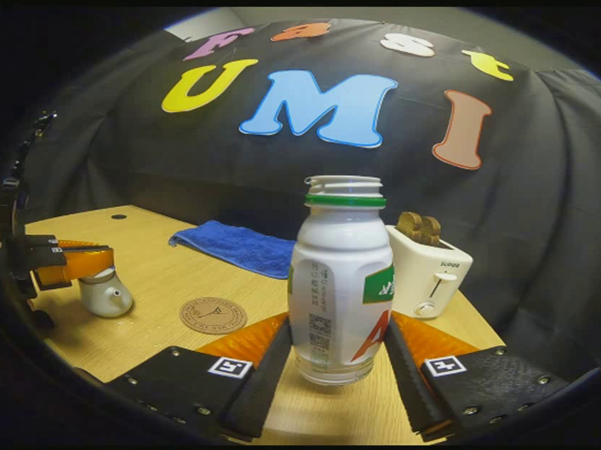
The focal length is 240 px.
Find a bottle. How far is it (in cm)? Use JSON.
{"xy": [343, 275], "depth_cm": 10.2}
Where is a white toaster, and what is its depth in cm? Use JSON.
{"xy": [432, 268], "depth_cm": 31.5}
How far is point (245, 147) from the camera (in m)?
0.52
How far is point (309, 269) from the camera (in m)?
0.11
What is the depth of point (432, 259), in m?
0.31
